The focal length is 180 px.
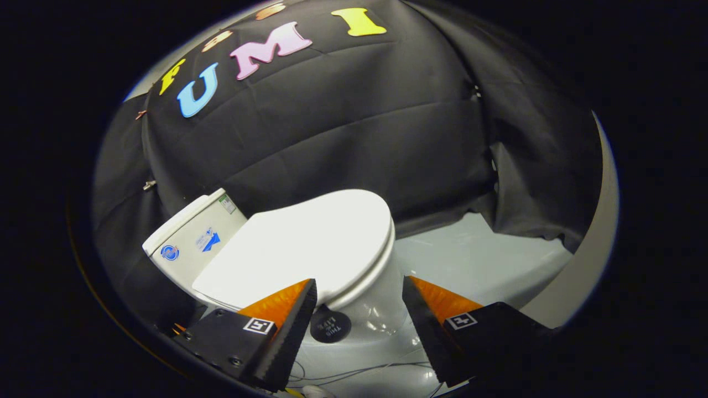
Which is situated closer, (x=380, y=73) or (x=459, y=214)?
(x=380, y=73)

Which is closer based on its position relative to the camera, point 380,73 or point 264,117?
point 380,73

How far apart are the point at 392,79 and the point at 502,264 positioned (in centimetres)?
91.2

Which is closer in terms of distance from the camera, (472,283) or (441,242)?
(472,283)

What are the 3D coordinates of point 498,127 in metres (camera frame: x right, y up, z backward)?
(0.573, 0.373, -0.508)

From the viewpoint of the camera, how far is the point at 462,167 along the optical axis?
70.4 cm

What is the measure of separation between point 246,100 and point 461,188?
1062mm

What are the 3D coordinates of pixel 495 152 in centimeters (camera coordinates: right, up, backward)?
(61.1, 27.7, -60.3)

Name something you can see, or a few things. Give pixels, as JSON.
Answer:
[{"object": "closed toilet lid", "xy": [310, 243]}]

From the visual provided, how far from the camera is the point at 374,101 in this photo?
56.5 centimetres

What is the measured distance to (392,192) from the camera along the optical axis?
75.8 cm

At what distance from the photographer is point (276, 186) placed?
722mm

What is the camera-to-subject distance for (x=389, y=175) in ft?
2.36

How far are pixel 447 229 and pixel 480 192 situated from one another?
11.34 inches

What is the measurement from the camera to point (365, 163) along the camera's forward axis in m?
0.69

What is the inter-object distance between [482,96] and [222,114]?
1125mm

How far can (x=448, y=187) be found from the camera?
755mm

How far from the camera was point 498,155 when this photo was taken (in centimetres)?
58.9
